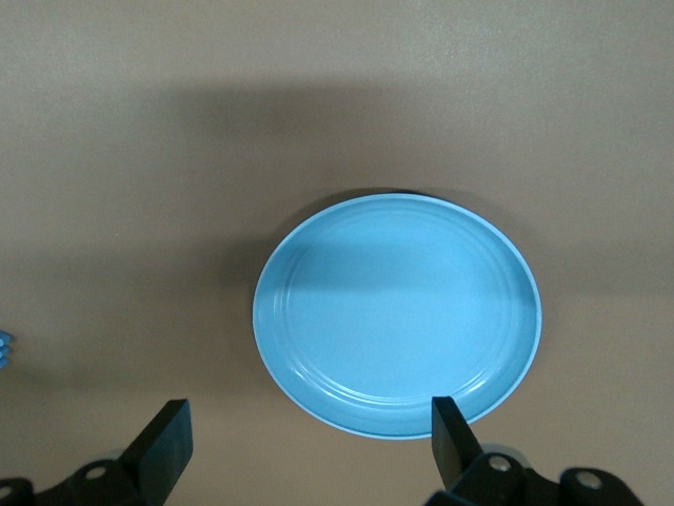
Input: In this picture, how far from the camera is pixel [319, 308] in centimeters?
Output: The camera is 30cm from pixel [319, 308].
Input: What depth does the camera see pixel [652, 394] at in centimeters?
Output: That's 30cm.
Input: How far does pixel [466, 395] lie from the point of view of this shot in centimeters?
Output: 31cm.
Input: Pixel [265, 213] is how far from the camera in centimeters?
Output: I'd estimate 28cm.
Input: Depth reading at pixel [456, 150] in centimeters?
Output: Estimated at 25cm.
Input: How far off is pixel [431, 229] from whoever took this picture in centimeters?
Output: That's 27cm.
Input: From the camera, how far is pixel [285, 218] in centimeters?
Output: Estimated at 28cm.
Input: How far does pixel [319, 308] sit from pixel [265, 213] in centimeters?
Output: My estimate is 8cm.
